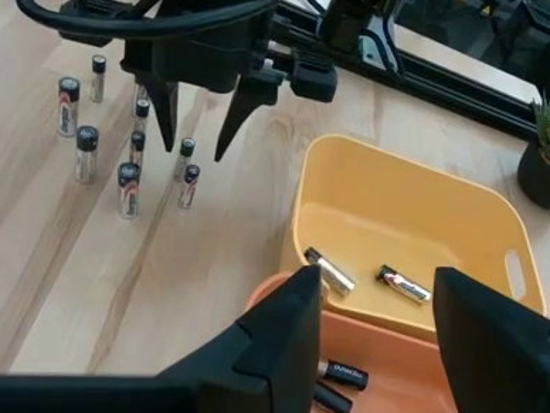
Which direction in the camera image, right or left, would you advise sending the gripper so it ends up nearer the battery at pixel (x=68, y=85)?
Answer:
left
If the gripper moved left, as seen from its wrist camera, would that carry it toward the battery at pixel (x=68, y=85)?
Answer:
yes
